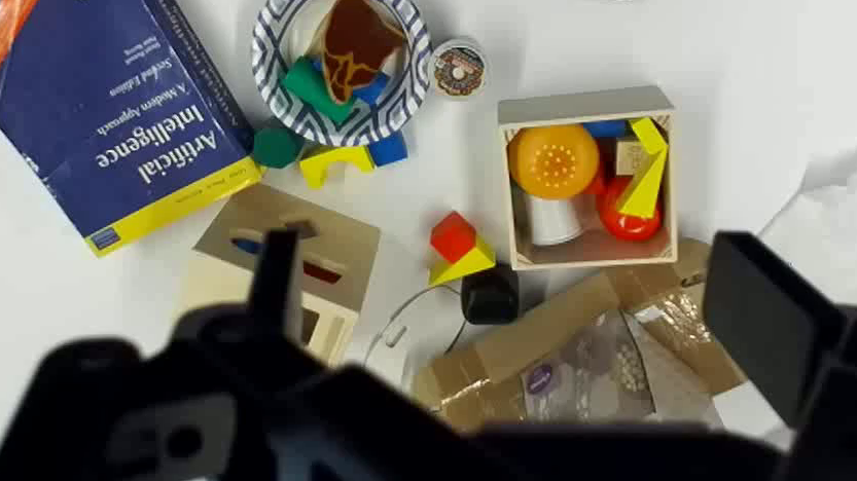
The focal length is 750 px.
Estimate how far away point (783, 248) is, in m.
0.662
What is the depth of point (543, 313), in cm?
70.1
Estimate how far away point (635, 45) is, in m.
0.616
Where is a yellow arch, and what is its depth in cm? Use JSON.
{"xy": [323, 157], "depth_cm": 66.1}
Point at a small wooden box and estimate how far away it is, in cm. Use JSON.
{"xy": [584, 107], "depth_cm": 60.3}
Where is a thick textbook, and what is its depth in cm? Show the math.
Position in the image: (101, 96)
Edge pixels: (17, 152), (200, 42)
Size in pixels = √((200 - 17)² + (152 - 42)²) = 214 px
Real size ≈ 19.2 cm
Distance = focal length · real size / size in pixels = 750 · 19.2 / 214 = 67.3 cm
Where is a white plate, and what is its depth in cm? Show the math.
Position in the image: (268, 51)
Edge pixels: (252, 42), (432, 70)
Size in pixels = √((432 - 252)² + (70 - 42)²) = 182 px
Real size ≈ 15.1 cm
Distance = focal length · real size / size in pixels = 750 · 15.1 / 182 = 62.2 cm
